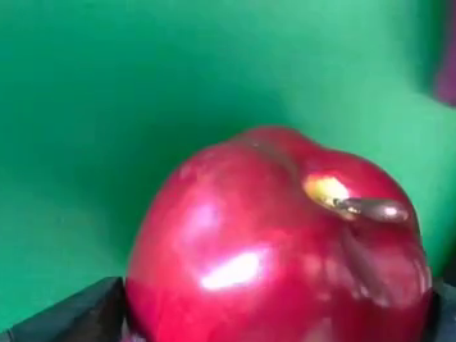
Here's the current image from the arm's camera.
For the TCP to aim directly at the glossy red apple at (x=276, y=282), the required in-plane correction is 0.4 cm to the left and 2.0 cm up.
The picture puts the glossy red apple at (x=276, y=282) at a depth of 7.6 cm.
